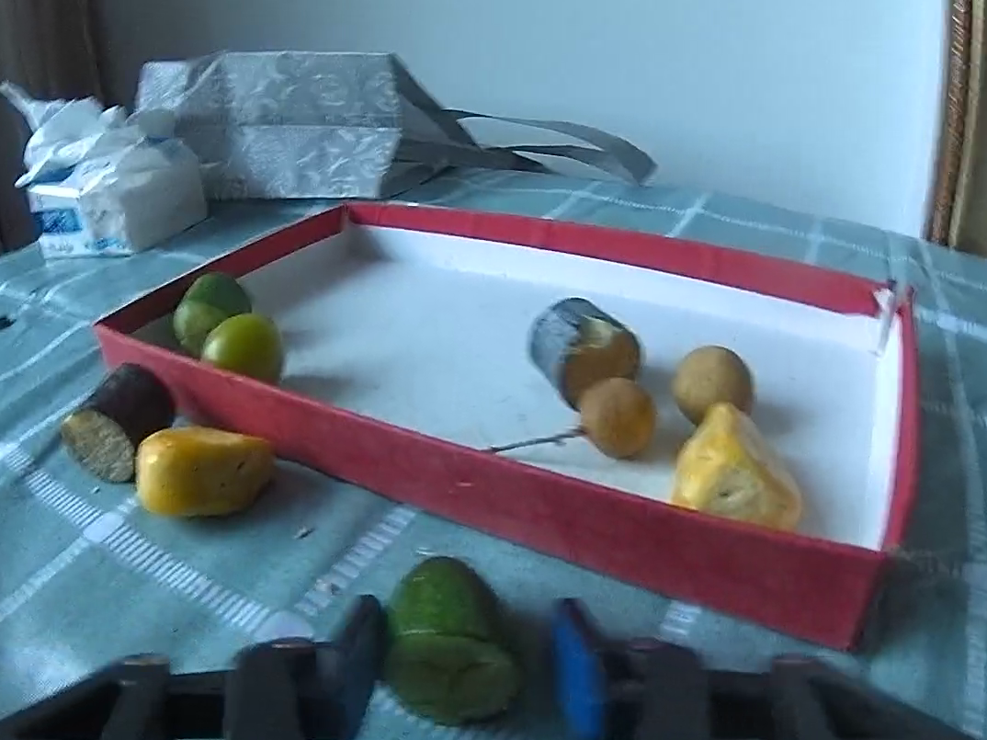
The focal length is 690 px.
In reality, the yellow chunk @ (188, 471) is 28 mm wide.
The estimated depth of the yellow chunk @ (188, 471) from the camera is 203 mm.
